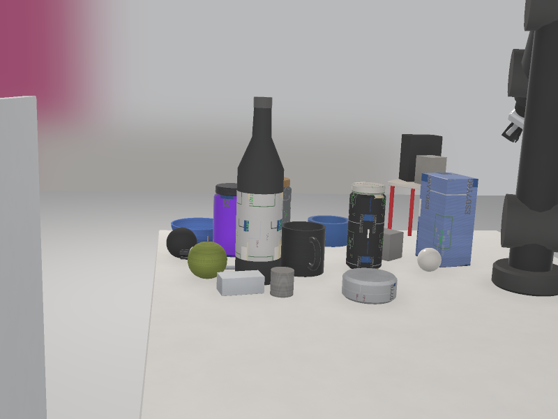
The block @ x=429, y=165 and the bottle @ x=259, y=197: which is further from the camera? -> block
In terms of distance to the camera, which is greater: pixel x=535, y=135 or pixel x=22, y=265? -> pixel x=22, y=265
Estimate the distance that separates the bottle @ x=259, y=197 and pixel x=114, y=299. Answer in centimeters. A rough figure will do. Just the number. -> 199
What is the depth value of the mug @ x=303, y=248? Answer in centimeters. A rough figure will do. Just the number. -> 109
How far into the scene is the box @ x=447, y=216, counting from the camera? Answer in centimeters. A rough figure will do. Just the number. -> 118
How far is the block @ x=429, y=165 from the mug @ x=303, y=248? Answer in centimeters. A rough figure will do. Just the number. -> 36
